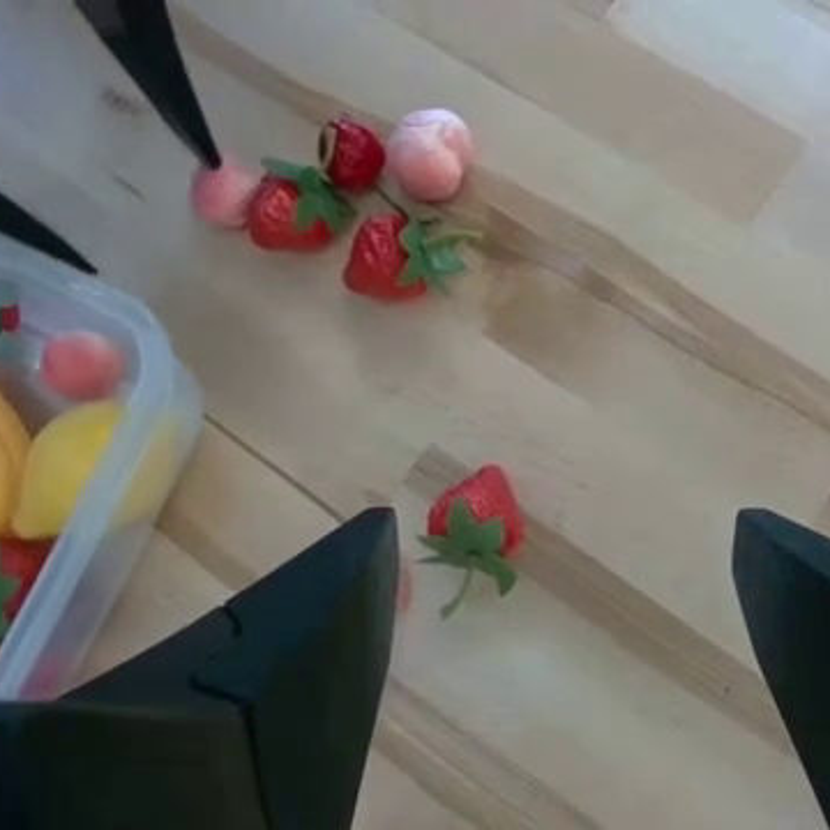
> Which edge of the photo, left or right, is the pink berry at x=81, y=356 nearer to?
Left
> If the robot turns its camera a little to the right, does the pink berry move toward the middle of the view?
No
